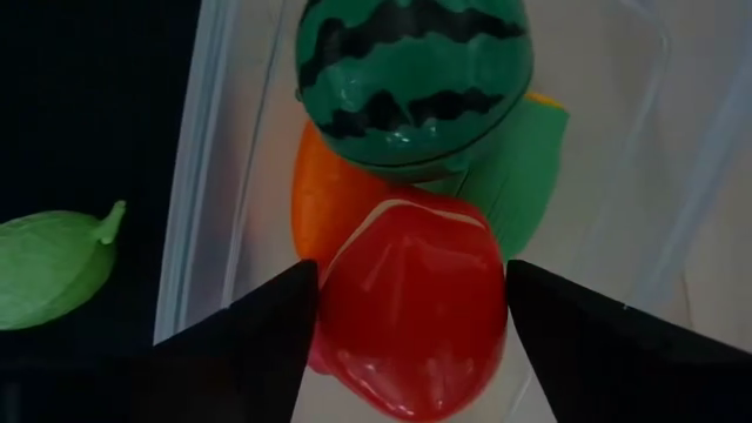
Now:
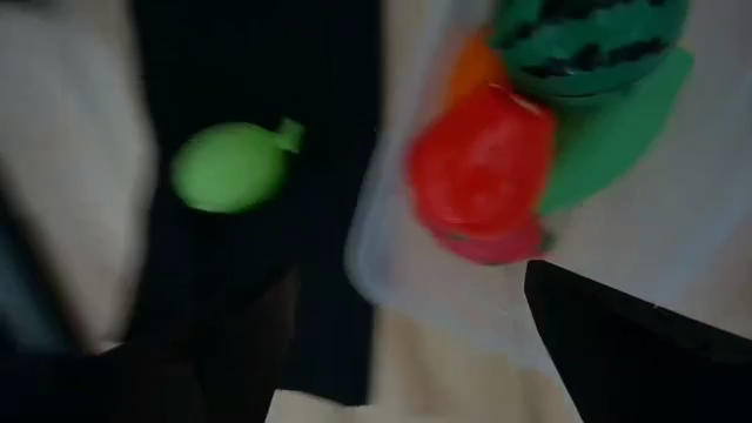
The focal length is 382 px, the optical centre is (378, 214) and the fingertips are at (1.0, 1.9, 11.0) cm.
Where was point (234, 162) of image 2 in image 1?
[35, 269]
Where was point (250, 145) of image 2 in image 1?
[62, 243]
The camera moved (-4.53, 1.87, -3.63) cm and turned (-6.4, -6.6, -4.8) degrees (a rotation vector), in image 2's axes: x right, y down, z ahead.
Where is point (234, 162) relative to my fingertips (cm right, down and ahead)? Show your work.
Match in image 1: (35, 269)
Lens distortion: small
Without the rotation = (35, 269) rotated by (6.4, 6.6, 4.8) degrees = (108, 199)
Shift in x = 108 - 234 = -126 px
Pixels from centre = 108 - 378 = -270 px
Depth = (focal length × move right - pixels from centre × move ahead) / shift = (382 × (-4.53) - (-270) × (-3.63)) / (-126) = (-1730.46 - 980.1) / (-126) = -2710.56 / (-126) = 21.5 cm
Right of the camera = (x - centre x) × depth / focal length = (234 - 378) × 21.5 / 382 = -8.1 cm
Down from the camera = (y - centre y) × depth / focal length = (162 - 214) × 21.5 / 382 = -2.9 cm
Offset = (right, down, depth) - fingertips = (-8.1, -2.9, 21.5) - (1.0, 1.9, 11.0) = (-9.1, -4.8, 10.5) cm
Would closing now pinch that exact spot? no
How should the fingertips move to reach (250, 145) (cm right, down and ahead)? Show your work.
Match in image 1: (62, 243)
Lens distortion: small
Without the rotation = (62, 243) rotated by (6.4, 6.6, 4.8) degrees = (130, 177)
Shift in x = 130 - 250 = -120 px
Pixels from centre = 130 - 378 = -248 px
Depth = (focal length × move right - pixels from centre × move ahead) / shift = (382 × (-4.53) - (-248) × (-3.63)) / (-120) = (-1730.46 - 900.24) / (-120) = -2630.7 / (-120) = 21.9 cm
Right of the camera = (x - centre x) × depth / focal length = (250 - 378) × 21.9 / 382 = -7.3 cm
Down from the camera = (y - centre y) × depth / focal length = (145 - 214) × 21.9 / 382 = -4.0 cm
Offset = (right, down, depth) - fingertips = (-7.3, -4.0, 21.9) - (1.0, 1.9, 11.0) = (-8.3, -5.9, 10.9) cm
Would closing now pinch that exact spot? no
